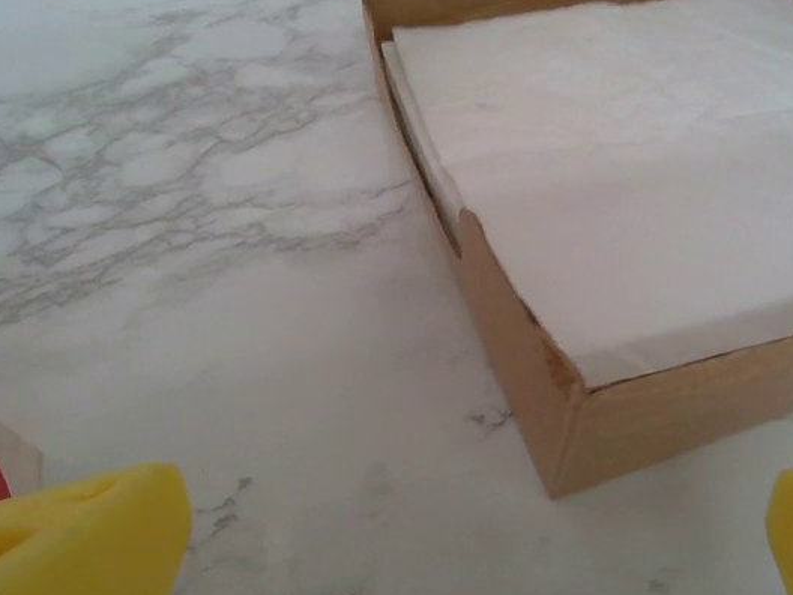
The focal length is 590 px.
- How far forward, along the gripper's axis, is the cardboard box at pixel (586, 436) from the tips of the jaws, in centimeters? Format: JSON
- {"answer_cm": 3}
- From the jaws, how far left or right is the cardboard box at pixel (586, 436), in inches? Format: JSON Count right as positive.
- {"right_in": 1}
